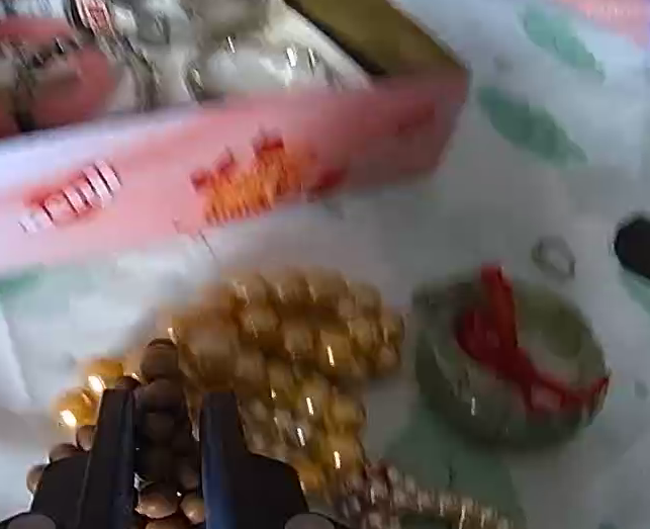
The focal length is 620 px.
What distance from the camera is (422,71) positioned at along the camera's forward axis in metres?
0.245

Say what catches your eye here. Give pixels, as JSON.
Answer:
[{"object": "pink bangle", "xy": [10, 78]}]

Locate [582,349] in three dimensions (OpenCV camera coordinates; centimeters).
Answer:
(8.9, 2.8, 19.7)

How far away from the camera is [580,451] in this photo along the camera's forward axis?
0.181 m

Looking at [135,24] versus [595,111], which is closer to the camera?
[135,24]

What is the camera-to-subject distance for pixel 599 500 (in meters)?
0.171

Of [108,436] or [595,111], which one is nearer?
[108,436]

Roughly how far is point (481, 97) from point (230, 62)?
5.02 inches

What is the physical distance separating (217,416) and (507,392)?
102mm

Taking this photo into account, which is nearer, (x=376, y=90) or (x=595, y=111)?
(x=376, y=90)

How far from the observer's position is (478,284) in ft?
0.633

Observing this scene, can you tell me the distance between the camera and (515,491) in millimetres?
167

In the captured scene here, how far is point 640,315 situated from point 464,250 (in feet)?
0.273

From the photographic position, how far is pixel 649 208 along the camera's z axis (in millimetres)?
282

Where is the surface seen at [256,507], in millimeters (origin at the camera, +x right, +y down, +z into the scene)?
(-8, 33, 81)

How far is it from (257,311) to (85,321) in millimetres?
50

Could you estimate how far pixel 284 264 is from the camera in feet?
0.650

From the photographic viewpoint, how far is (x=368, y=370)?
172mm
